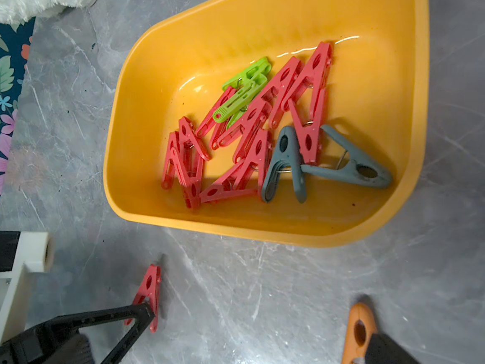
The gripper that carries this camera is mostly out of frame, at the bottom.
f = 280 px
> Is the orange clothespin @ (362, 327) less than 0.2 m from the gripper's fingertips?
yes
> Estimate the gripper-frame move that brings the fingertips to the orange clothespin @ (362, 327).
0.089 m right, 0.065 m down, 0.062 m forward
